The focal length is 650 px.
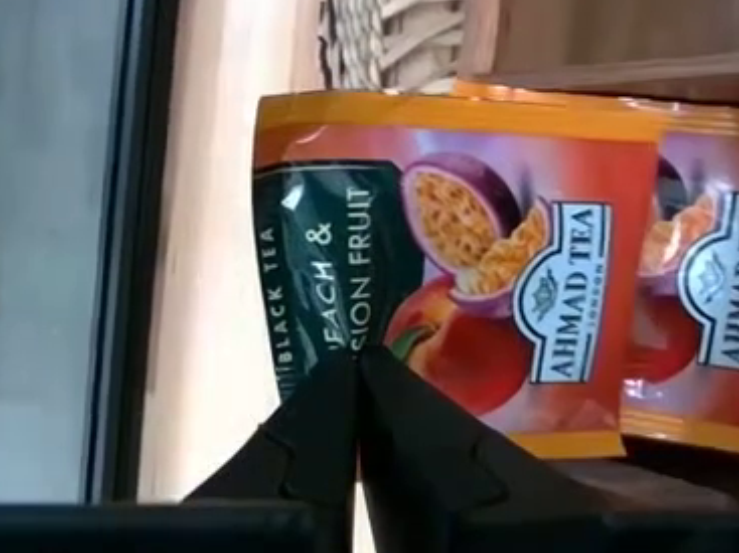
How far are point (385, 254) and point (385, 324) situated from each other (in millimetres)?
12

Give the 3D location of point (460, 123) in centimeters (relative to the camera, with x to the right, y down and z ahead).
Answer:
(1.4, -2.5, 10.8)

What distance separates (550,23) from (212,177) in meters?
0.162

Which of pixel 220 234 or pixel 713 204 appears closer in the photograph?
pixel 713 204

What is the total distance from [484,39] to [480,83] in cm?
1.1

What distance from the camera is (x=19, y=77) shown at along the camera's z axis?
214.2cm

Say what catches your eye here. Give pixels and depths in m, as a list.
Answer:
- red-orange tea sachet (478, 262): 0.111 m
- dark green strip (333, 346): 0.106 m

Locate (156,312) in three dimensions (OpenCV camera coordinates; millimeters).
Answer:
(-99, 17, 293)

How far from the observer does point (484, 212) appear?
0.111 m

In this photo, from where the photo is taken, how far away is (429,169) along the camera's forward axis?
10.7 cm

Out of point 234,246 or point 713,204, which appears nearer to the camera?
point 713,204

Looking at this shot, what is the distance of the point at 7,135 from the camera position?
7.137ft

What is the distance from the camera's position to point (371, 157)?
0.342 feet

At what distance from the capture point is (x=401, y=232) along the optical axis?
4.20 inches

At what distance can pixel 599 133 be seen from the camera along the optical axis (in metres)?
0.116

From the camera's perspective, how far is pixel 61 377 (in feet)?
6.213

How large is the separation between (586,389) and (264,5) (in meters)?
0.206

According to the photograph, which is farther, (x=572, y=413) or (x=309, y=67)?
(x=309, y=67)
